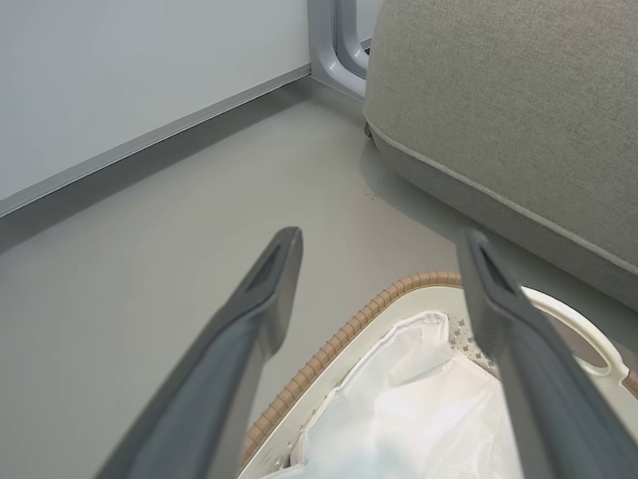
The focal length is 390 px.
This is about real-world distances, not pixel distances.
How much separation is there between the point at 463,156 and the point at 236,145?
33.2cm

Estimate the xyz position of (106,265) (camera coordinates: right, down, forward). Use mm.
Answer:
(-220, 26, 434)

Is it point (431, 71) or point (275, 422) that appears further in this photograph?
point (431, 71)

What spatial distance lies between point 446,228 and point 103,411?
0.395 metres

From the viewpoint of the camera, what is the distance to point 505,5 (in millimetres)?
298

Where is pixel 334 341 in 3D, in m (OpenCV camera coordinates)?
(0.010, 0.061, 0.238)

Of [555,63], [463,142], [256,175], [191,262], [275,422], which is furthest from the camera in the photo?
[256,175]

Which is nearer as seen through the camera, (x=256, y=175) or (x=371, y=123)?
(x=371, y=123)

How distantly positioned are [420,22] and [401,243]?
24.0 cm

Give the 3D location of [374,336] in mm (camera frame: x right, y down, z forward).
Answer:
(40, 68, 275)

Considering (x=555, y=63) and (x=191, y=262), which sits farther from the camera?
(x=191, y=262)

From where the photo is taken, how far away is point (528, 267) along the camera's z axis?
0.425m

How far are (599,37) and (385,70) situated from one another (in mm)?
207

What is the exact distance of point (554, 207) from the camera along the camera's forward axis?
13.42 inches

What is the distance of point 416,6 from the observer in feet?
1.156

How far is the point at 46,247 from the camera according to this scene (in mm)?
445

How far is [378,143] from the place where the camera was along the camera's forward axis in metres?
0.476

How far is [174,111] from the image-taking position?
1.701 ft

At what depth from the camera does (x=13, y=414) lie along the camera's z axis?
33.6 cm

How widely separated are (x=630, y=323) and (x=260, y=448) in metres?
0.391

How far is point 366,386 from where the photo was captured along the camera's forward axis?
293 millimetres

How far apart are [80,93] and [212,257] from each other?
0.221 metres

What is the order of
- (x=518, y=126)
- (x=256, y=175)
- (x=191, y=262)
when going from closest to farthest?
(x=518, y=126), (x=191, y=262), (x=256, y=175)
